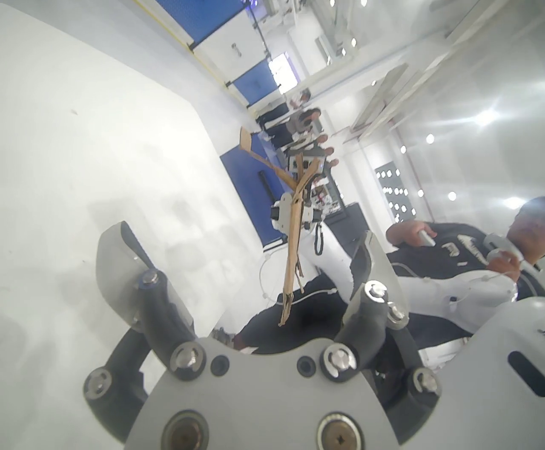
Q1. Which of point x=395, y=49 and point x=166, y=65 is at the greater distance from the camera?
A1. point x=395, y=49

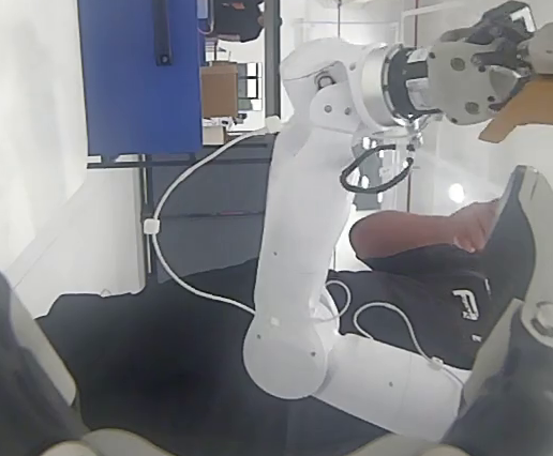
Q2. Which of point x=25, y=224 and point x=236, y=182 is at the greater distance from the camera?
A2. point x=236, y=182

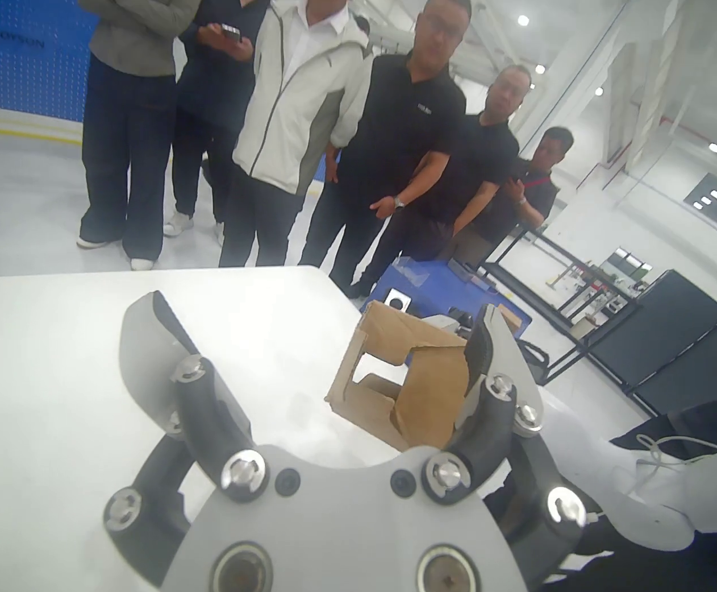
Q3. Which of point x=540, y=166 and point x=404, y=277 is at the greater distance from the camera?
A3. point x=540, y=166

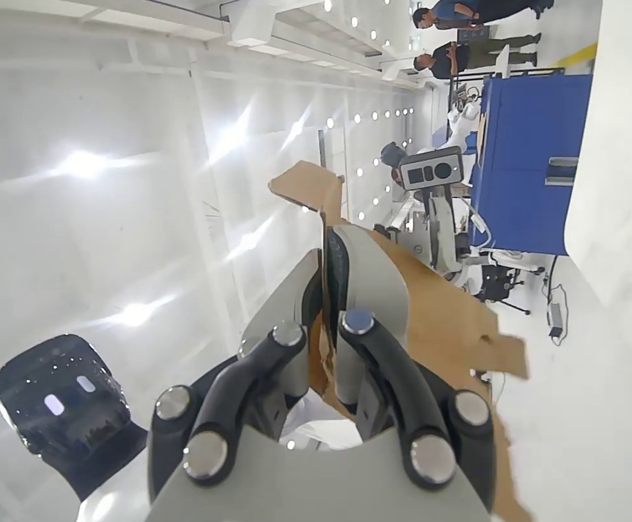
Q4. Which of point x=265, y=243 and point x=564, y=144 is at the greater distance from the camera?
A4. point x=265, y=243

